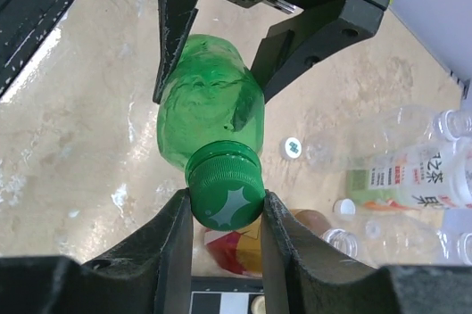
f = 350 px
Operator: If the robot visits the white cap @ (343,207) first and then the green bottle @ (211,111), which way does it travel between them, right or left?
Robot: Left.
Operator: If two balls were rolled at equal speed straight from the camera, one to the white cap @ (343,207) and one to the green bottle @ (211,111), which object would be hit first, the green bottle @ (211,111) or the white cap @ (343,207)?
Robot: The green bottle.
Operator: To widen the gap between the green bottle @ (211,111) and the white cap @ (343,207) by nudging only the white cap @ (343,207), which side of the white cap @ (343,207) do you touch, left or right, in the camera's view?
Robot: Left.
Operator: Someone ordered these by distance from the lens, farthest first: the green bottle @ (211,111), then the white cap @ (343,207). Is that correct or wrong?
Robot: Wrong.
